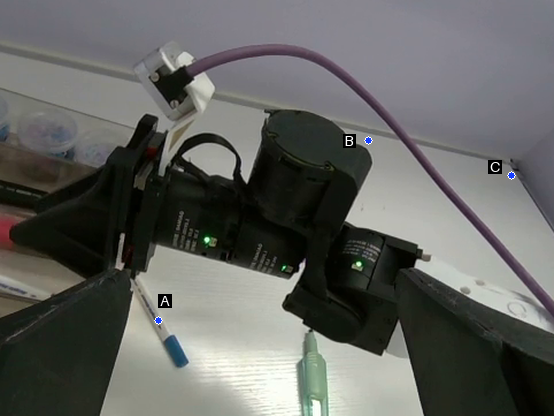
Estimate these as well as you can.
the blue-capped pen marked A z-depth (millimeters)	439
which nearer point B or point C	point B
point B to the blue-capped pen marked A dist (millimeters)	525
